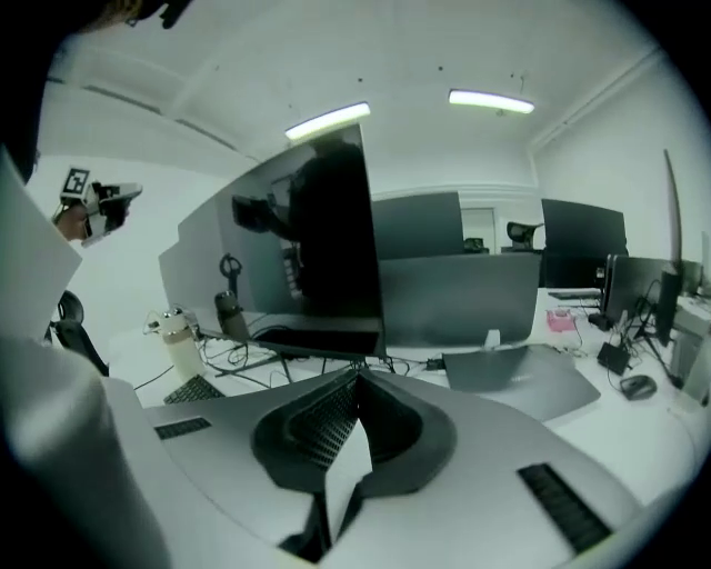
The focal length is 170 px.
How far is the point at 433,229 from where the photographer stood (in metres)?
0.554

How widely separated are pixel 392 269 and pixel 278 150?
401.3 cm

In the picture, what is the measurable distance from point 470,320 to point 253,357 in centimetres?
70.7

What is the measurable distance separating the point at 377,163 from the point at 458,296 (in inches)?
136.60

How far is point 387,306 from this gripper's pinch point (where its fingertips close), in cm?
39.0

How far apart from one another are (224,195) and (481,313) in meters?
0.709

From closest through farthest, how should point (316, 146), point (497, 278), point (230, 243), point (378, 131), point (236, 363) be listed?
point (316, 146) → point (230, 243) → point (497, 278) → point (236, 363) → point (378, 131)

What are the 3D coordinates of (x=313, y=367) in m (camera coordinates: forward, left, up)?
(0.453, 0.131, -0.238)

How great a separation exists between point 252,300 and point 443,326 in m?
0.499

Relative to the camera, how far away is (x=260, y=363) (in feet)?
1.487

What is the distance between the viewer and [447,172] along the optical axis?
2.557 meters

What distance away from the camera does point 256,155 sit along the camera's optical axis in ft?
8.488

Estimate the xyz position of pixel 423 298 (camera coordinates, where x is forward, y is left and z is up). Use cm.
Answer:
(45.0, -18.1, -3.5)

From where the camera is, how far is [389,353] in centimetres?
48.0

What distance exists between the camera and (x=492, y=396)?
24.1 cm

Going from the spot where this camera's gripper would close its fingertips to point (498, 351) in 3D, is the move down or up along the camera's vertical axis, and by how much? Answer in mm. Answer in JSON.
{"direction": "down", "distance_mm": 124}

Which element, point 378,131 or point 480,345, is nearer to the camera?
point 480,345

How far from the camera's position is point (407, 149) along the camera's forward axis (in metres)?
2.633

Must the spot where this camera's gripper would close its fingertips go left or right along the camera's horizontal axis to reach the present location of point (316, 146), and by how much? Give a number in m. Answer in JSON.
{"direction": "left", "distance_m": 0.058}

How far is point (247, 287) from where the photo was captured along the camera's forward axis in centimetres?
32.8

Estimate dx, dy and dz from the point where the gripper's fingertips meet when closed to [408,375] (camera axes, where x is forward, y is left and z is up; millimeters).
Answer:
(271, -129, -167)

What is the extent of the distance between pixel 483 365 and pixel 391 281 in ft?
1.060

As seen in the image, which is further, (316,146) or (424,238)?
(424,238)

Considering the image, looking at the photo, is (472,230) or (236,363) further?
(472,230)

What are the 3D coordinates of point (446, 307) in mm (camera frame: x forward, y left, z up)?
(435, -243, -60)

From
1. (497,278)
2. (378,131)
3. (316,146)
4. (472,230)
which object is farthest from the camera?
(472,230)

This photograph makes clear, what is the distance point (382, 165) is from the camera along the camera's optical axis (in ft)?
9.388
